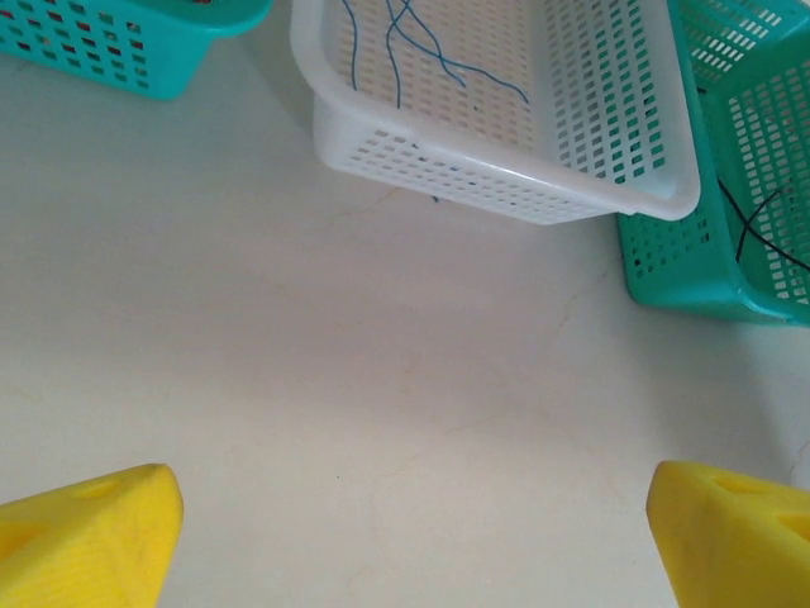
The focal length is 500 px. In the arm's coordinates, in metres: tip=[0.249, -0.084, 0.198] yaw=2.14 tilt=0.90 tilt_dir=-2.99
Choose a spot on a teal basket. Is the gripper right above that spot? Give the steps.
Teal basket: at (690, 265)
Where the gripper would land: (245, 488)
Gap right in the image ≈ 0.273 m
Gap up in the image ≈ 0.143 m
Image right, in the arm's axes = (cos(yaw), sin(yaw)) = (cos(2.14), sin(2.14)) = (-0.539, 0.842)
Image up, in the arm's axes = (-sin(yaw), cos(yaw)) = (-0.842, -0.539)
Move = gap right × image right + gap up × image up = 0.273 × (-0.539, 0.842) + 0.143 × (-0.842, -0.539) = (-0.268, 0.153) m
Goal = tip + move = (0.249, -0.084) + (-0.268, 0.153) = (-0.019, 0.069) m
Length of the move = √((-0.268)² + 0.153²) = 0.309 m
Lined up (within 0.02 m)? 0.309 ≥ 0.02, so no
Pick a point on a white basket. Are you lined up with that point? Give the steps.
White basket: at (598, 145)
Where the gripper would land: (245, 488)
Gap right in the image ≈ 0.222 m
Gap up in the image ≈ 0.240 m
Image right, in the arm's axes = (cos(yaw), sin(yaw)) = (cos(2.14), sin(2.14)) = (-0.539, 0.842)
Image up, in the arm's axes = (-sin(yaw), cos(yaw)) = (-0.842, -0.539)
Move = gap right × image right + gap up × image up = 0.222 × (-0.539, 0.842) + 0.240 × (-0.842, -0.539) = (-0.322, 0.058) m
Goal = tip + move = (0.249, -0.084) + (-0.322, 0.058) = (-0.073, -0.026) m
Length of the move = √((-0.322)² + 0.058²) = 0.327 m
Lined up (within 0.02 m)? 0.327 ≥ 0.02, so no
